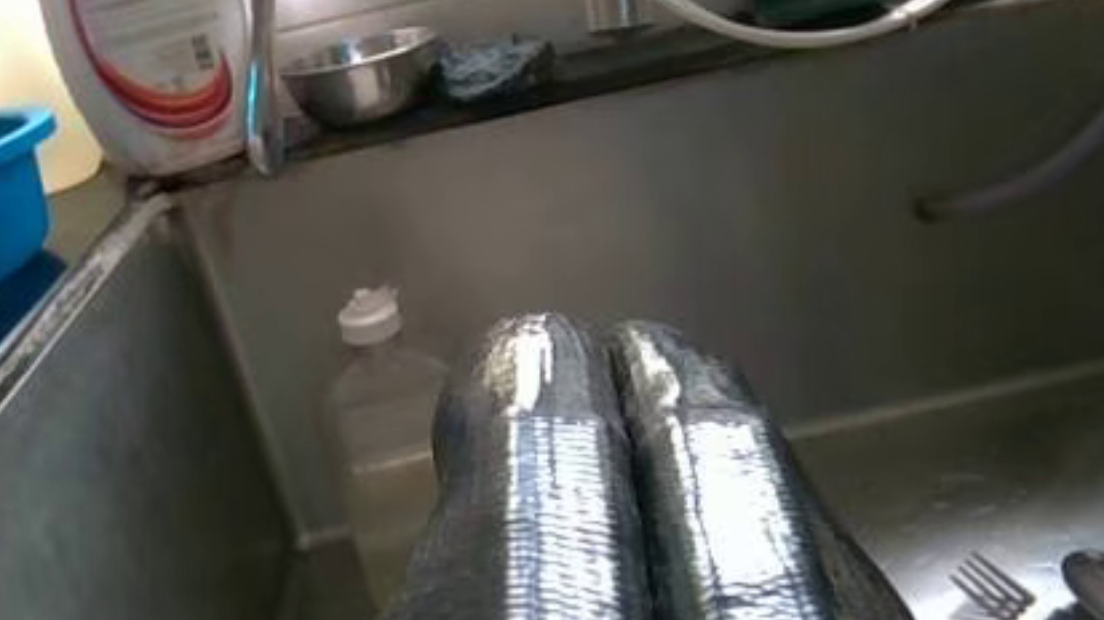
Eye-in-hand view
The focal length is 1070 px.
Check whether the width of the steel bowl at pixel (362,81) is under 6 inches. Yes.
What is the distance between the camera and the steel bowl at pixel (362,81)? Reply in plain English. From the lens, the steel bowl at pixel (362,81) is about 20.7 inches away.
